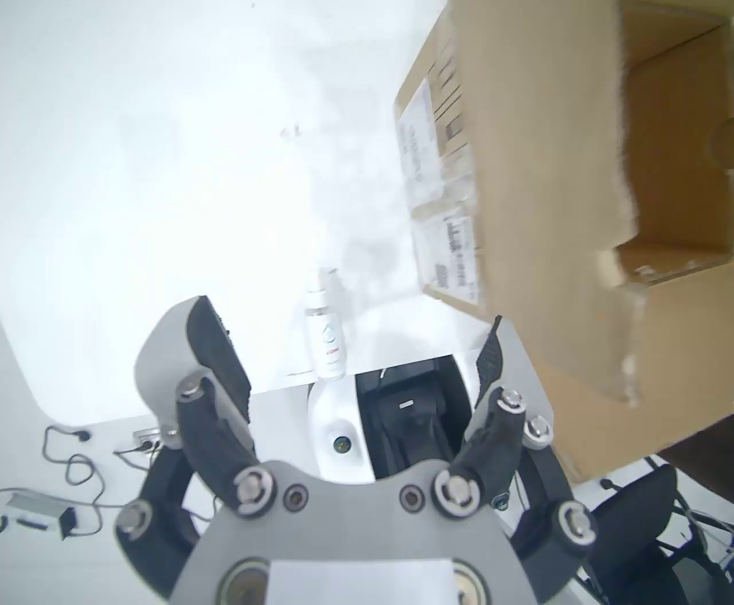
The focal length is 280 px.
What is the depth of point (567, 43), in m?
0.084
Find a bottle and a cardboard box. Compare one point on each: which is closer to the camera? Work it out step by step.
Bottle: at (324, 337), depth ≈ 33.0 cm
Cardboard box: at (566, 141), depth ≈ 9.8 cm
Comparison: 9.8 < 33.0
Answer: cardboard box
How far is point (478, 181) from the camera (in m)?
0.172
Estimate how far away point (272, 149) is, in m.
0.313
